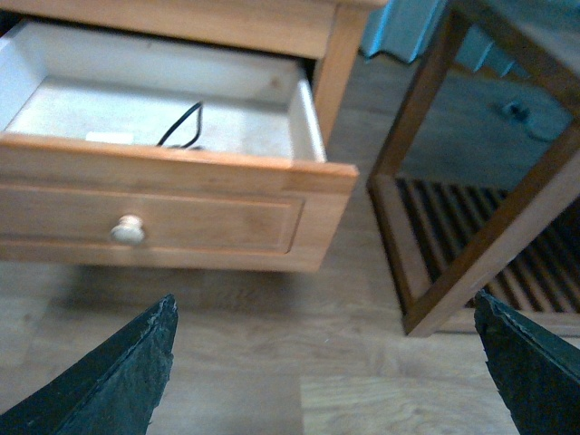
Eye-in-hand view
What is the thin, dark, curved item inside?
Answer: The open drawer
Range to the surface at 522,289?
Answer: 74 cm
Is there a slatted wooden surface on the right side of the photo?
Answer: Yes, there is
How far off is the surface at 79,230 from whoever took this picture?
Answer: 31 cm
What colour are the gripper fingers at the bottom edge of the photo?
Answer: Black
